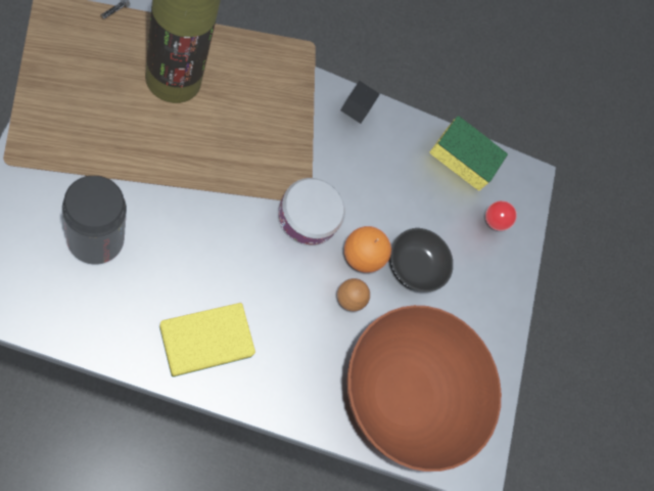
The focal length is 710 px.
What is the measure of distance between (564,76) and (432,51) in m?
0.44

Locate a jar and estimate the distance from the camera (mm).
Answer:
(94,219), 753 mm

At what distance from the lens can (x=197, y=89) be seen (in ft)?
3.15

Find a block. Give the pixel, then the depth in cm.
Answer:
(360, 101), 100.4 cm

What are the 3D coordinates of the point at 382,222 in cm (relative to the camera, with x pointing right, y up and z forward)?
(7.7, 3.2, 99.1)

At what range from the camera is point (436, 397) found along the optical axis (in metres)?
0.92

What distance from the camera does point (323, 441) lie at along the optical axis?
34.12 inches

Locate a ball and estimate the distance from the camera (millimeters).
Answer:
[501,215], 1004 millimeters

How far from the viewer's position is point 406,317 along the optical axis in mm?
897

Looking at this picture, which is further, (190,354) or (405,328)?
(405,328)

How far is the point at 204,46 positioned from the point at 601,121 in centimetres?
164.8

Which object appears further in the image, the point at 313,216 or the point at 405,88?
the point at 405,88

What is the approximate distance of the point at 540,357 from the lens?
1.85 m

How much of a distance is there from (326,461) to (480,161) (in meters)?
0.86

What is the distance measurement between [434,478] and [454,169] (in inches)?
17.03

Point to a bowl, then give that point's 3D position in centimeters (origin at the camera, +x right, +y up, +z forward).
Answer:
(421, 260), at (13.0, -2.0, 98.4)

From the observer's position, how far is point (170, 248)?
892 millimetres

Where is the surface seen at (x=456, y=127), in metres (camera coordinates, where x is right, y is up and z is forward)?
(0.187, 0.171, 1.037)

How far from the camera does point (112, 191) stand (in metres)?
0.77

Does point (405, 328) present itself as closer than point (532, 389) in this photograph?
Yes

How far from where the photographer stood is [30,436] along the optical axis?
144.9 cm
